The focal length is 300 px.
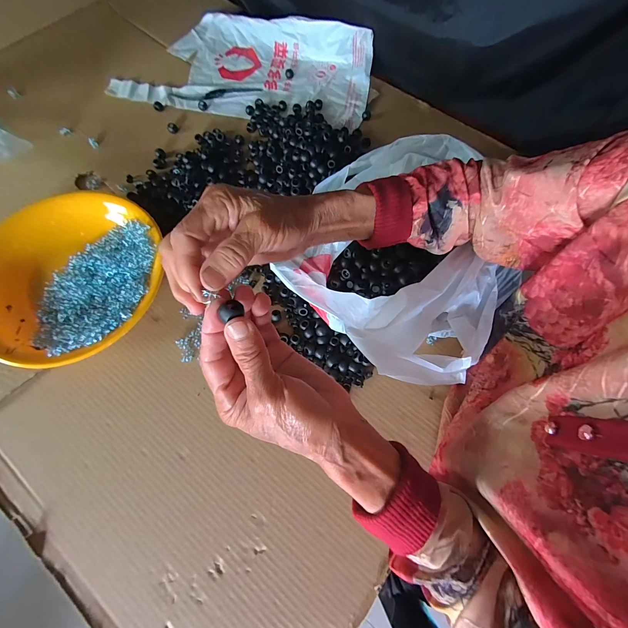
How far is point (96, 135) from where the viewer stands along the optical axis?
51.1 cm

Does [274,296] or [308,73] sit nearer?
[274,296]

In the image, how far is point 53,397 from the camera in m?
0.372

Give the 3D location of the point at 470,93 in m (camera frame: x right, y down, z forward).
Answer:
(0.266, -0.374, 0.492)

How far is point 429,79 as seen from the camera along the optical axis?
50.7 cm

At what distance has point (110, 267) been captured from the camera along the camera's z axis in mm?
402

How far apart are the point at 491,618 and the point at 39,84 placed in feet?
3.123

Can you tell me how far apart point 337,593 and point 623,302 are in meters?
0.369

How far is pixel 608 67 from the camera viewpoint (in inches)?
14.81

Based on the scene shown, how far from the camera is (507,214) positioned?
272 mm

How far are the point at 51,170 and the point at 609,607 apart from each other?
2.512ft

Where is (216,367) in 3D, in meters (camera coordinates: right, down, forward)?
(-0.063, 0.035, 0.194)

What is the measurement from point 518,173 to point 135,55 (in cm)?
71.4

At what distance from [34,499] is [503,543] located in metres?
0.464

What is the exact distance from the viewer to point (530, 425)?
239 millimetres

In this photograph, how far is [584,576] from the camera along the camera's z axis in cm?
15.6

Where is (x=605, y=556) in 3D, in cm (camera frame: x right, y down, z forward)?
(15.5, 12.9, 15.9)

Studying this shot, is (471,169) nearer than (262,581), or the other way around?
(471,169)

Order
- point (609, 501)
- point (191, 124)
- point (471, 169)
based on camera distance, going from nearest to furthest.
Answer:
point (609, 501) < point (471, 169) < point (191, 124)

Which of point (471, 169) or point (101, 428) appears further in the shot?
point (101, 428)

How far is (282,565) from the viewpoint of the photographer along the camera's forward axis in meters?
0.318

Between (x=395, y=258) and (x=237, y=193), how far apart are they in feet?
0.681

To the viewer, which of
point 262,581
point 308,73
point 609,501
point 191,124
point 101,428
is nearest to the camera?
point 609,501
